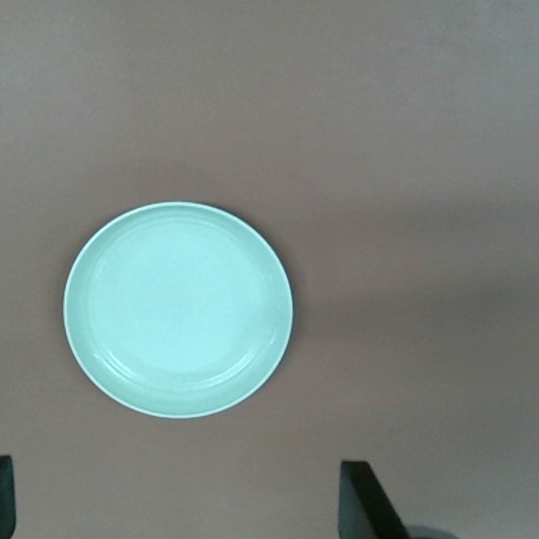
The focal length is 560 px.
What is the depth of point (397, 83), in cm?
45.6
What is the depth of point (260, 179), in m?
0.475
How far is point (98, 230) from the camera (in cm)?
48.6
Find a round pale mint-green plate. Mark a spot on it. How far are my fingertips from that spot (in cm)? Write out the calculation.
Where the fingertips would meet: pixel (182, 472), depth: about 16.4 cm
Round pale mint-green plate: pixel (178, 304), depth: about 49.9 cm
Ahead = object depth - fingertip depth = 49.9 - 16.4 = 33.5 cm
Right of the fingertips: about -2.5 cm
Down from the fingertips: about -2.9 cm
Distance = sqrt(ahead^2 + right^2 + down^2) = sqrt(33.5^2 + (-2.5)^2 + (-2.9)^2) = 33.7 cm
